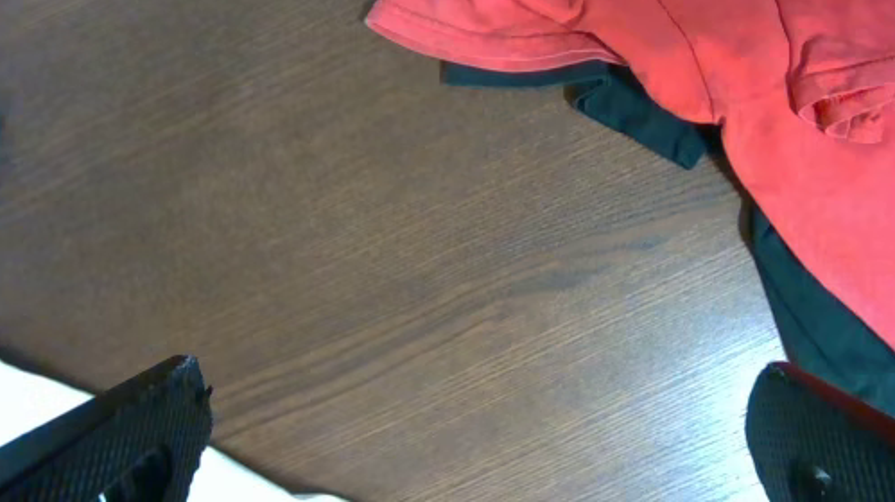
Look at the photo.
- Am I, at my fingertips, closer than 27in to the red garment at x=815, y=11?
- yep
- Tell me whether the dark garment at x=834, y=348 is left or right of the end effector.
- I'd say right.
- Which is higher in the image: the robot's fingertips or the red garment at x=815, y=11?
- The red garment at x=815, y=11 is higher in the image.
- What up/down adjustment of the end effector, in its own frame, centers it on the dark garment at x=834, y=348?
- Go 5.9in down.
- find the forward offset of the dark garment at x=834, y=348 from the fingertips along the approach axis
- 7.2in.
